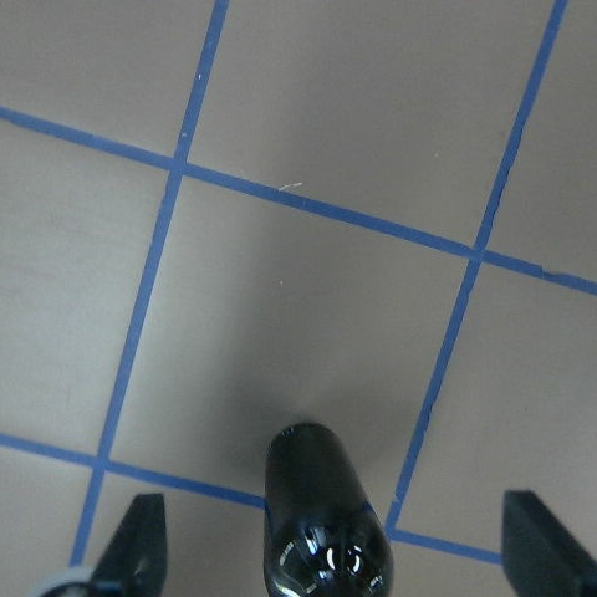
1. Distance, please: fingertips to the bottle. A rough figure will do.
162 mm
